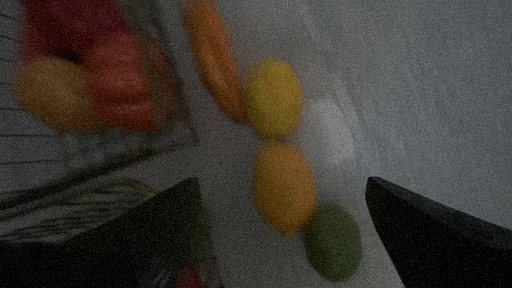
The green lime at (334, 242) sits thirteen centimetres from the gripper's fingertips.
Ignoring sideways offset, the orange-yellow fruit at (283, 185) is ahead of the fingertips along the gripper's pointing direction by nine centimetres.
